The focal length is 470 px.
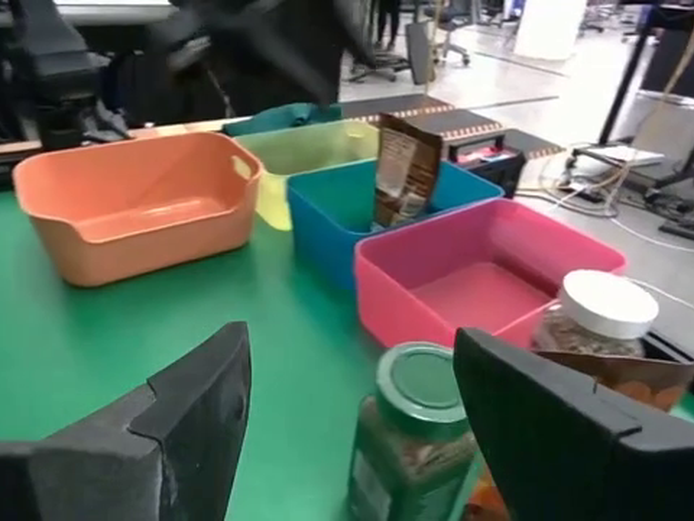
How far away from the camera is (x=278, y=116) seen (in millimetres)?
619

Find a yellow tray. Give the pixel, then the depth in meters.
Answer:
[314,152], 0.608 meters

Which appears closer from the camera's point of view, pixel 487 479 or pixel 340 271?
pixel 487 479

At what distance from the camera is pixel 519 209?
1.437 feet

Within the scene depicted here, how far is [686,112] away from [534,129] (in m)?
0.946

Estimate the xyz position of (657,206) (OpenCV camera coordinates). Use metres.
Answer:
(1.721, -0.302, 2.738)

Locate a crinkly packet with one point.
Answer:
(619, 384)

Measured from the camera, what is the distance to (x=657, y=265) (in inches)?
87.36

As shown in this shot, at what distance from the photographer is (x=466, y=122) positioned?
3.674 m

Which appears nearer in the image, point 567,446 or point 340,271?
point 567,446

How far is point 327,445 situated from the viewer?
0.290 meters

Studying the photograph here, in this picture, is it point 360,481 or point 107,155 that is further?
point 107,155

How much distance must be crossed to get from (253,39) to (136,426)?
0.279 m

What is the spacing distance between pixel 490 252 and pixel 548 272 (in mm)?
56

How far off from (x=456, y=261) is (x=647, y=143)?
130.96 inches

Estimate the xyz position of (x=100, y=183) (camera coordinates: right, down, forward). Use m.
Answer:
(-0.255, -0.080, 0.470)

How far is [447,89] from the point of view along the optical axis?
4.570m

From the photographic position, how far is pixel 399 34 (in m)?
4.933

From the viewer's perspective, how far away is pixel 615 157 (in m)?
2.965

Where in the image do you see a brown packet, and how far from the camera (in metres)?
(407, 171), 0.446 metres

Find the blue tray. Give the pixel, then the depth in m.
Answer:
(341, 203), 0.497 m

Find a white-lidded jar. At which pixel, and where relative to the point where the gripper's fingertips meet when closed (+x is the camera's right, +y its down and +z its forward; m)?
(597,322), offset (0.125, 0.012, 0.140)

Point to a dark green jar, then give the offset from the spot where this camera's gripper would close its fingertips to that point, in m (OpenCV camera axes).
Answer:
(412, 433), offset (0.023, 0.050, 0.080)
